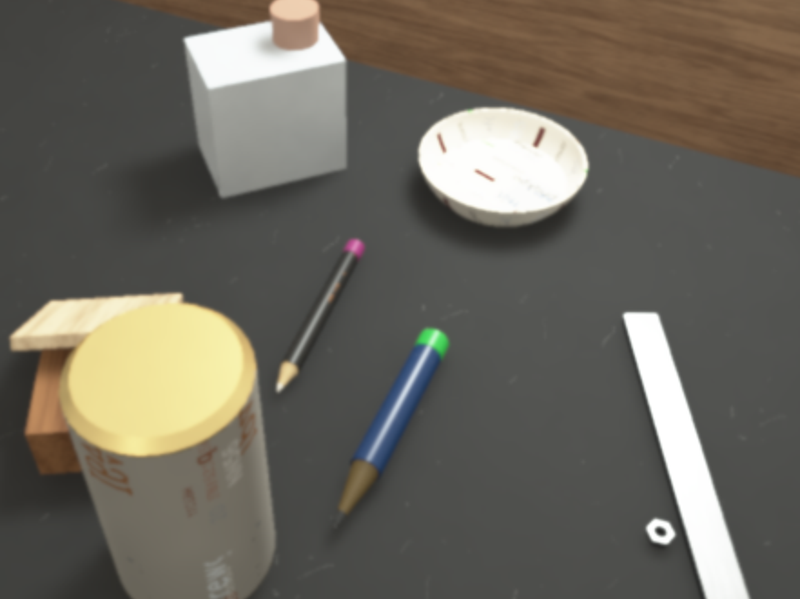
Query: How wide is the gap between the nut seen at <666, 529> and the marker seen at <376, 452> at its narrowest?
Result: 0.114 metres
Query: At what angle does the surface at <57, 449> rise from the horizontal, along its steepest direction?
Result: 90°
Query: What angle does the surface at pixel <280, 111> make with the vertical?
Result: 0°
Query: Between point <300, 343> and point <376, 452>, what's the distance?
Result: 0.077 metres
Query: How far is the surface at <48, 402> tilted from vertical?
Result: 90°
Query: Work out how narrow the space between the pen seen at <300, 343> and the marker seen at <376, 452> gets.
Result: 0.046 metres
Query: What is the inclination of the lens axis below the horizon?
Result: 46°
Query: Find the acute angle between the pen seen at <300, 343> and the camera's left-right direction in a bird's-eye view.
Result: 71°
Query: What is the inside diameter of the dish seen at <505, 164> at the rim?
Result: 0.096 metres
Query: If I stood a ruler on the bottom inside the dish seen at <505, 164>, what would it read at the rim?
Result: 0.017 metres
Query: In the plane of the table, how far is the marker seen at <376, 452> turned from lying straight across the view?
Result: 67°
